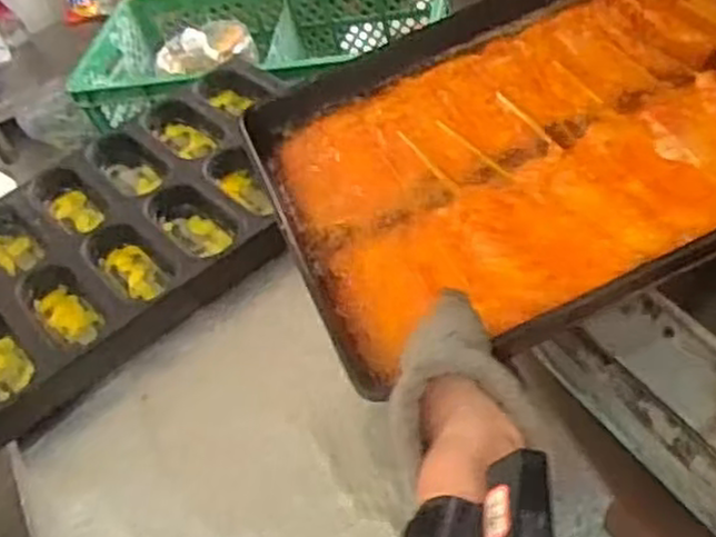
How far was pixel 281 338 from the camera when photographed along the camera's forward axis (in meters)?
0.969

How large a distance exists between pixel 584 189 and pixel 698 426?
0.757 feet

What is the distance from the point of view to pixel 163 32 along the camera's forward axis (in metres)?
1.770

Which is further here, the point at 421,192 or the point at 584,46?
the point at 584,46

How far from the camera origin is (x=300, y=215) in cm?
74.6

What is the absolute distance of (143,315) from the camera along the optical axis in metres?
1.024

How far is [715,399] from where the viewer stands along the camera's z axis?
0.514 metres

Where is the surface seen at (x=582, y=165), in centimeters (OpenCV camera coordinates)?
(18.9, -8.7, 67.8)

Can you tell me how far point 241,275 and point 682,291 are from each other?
0.577 m

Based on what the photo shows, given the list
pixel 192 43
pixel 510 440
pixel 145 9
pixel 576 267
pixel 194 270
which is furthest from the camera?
pixel 145 9

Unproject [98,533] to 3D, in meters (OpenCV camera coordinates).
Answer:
(-0.259, 0.268, 0.835)

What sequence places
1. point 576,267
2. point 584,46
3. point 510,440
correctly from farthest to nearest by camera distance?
point 584,46, point 576,267, point 510,440

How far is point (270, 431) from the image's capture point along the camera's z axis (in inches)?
34.81

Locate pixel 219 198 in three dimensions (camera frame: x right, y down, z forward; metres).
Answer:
(-0.180, -0.089, 1.134)

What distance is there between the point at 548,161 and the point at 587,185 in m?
0.049

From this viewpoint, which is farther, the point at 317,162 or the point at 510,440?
the point at 317,162

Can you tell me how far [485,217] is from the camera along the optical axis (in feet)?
2.188

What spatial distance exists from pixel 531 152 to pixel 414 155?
0.366 feet

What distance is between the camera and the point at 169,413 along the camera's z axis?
0.937 m

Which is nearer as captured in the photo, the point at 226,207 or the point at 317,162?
the point at 317,162

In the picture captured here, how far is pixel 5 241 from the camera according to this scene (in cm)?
125.7

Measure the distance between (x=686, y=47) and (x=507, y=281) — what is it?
324 mm

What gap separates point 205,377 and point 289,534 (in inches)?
9.96
